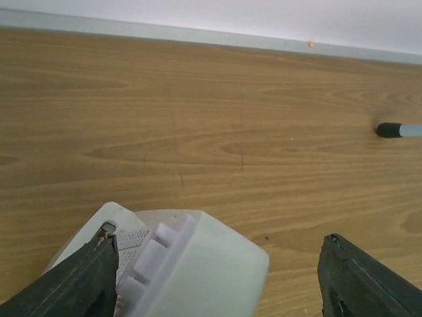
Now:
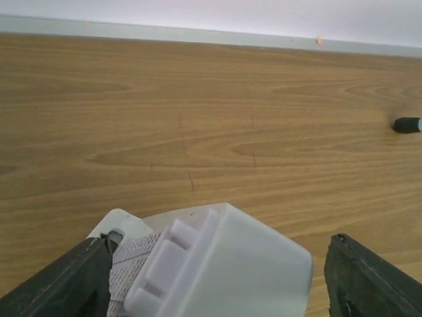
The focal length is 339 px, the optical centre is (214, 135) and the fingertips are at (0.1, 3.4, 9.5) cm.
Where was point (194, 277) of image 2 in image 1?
[173, 270]
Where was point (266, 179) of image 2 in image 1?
[252, 177]
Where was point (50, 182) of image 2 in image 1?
[48, 173]
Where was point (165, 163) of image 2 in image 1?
[157, 159]
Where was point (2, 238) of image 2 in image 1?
[2, 224]
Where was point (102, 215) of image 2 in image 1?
[96, 207]
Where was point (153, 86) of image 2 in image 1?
[149, 84]
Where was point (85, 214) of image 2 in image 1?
[81, 204]
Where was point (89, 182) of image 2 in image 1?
[85, 174]
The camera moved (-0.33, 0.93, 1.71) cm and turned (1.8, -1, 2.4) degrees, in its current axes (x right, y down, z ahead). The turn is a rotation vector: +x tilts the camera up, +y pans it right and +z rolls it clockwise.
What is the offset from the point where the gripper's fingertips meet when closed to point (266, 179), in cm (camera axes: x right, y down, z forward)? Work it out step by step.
In image 1: (252, 177)
Lens distortion: small
With the camera's turn undone = (252, 177) rotated by (-1.8, 1, -2.4) degrees = (260, 186)
Disparity in y = 186 − 179 = 7 px, too small to triangulate
Depth ≈ 31.2 cm
Right of the camera = (x − centre x) × depth / focal length = (266 − 214) × 31.2 / 339 = 4.8 cm
Down from the camera = (y − centre y) × depth / focal length = (179 − 135) × 31.2 / 339 = 4.0 cm
From the fingertips = (right, down, depth) − fingertips = (4.8, 4.0, 31.2) − (0.1, 3.4, 9.5) = (4.7, 0.6, 21.7) cm
Between the fingers? no
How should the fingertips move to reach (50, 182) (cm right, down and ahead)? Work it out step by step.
In image 1: (48, 173)
Lens distortion: small
With the camera's turn undone = (48, 173) rotated by (-1.8, 1, -2.4) degrees = (57, 190)
Disparity in y = 190 − 182 = 8 px, too small to triangulate
Depth ≈ 25.3 cm
Right of the camera ≈ -12.4 cm
Down from the camera ≈ 3.5 cm
From the fingertips = (right, down, depth) − fingertips = (-12.4, 3.5, 25.3) − (0.1, 3.4, 9.5) = (-12.5, 0.1, 15.8) cm
Between the fingers? no
